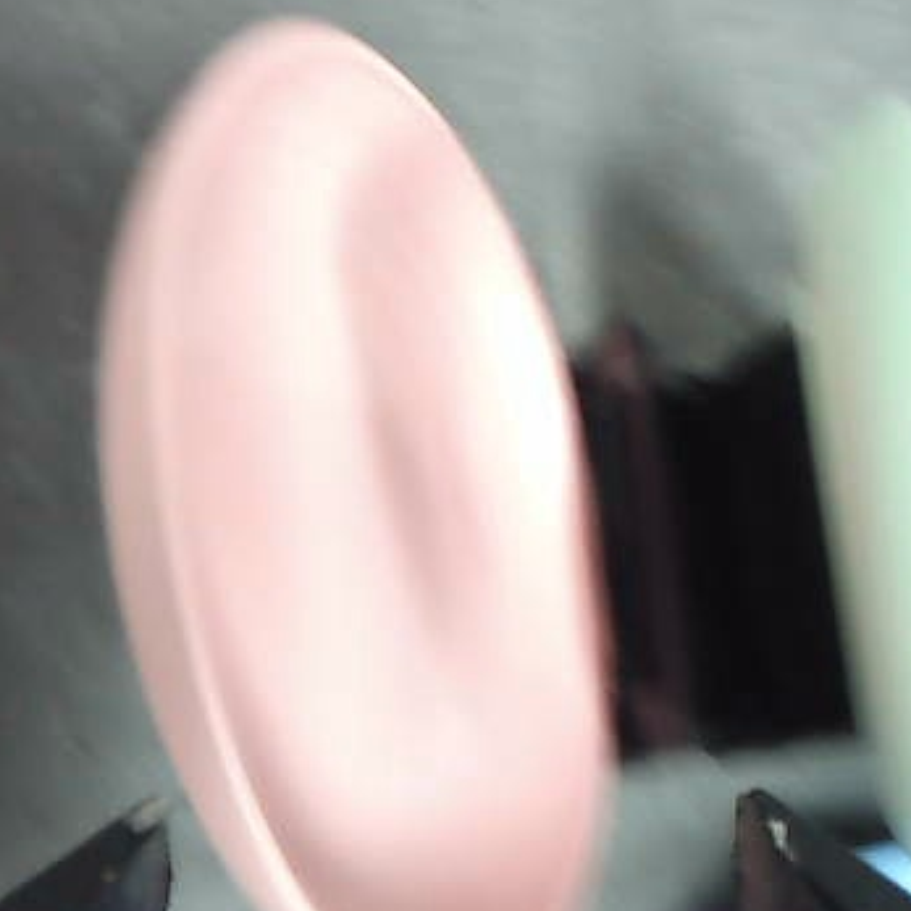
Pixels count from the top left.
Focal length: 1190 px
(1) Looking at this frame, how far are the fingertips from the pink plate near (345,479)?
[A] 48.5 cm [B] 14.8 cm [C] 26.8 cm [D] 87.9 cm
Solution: [B] 14.8 cm
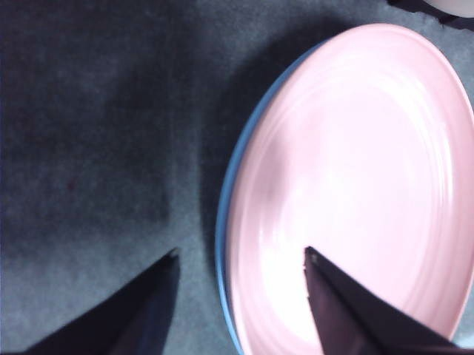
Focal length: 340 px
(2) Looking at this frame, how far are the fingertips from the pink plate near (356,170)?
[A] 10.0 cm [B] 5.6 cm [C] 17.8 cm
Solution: [A] 10.0 cm
